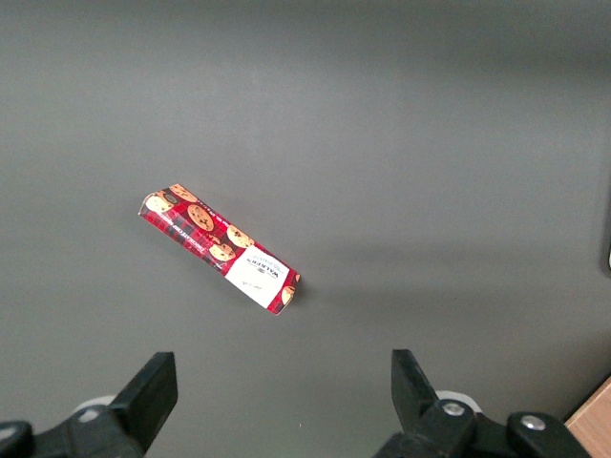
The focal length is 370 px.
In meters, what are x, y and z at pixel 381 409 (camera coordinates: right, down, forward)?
(0.127, 0.305, 0.640)

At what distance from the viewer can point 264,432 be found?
635 millimetres

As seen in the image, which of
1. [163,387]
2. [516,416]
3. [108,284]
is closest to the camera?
[516,416]

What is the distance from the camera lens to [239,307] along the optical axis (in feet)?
1.917

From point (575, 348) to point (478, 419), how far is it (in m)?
0.660

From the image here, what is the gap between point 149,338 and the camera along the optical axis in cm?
59.2

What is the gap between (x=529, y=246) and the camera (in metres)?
0.572

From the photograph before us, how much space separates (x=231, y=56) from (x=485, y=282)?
0.509 m

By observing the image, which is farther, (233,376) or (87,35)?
(233,376)

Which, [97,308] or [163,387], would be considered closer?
[163,387]

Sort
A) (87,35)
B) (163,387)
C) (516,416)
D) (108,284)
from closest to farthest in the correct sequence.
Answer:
1. (516,416)
2. (163,387)
3. (87,35)
4. (108,284)

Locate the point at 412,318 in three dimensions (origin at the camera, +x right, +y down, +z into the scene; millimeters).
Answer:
(168, 135, 594)

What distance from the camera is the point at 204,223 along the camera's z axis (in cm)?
50.8

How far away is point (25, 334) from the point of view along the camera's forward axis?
0.586m

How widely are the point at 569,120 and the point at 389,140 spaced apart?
0.872 feet

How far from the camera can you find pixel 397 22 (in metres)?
0.503

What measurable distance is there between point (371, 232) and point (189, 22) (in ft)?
1.283

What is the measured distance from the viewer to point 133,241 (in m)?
0.559

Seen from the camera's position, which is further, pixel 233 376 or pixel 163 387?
pixel 233 376

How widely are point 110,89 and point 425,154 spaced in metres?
0.459

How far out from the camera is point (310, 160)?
1.775ft

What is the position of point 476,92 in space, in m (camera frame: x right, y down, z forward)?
(0.240, -0.202, 0.523)

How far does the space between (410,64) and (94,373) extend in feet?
2.248
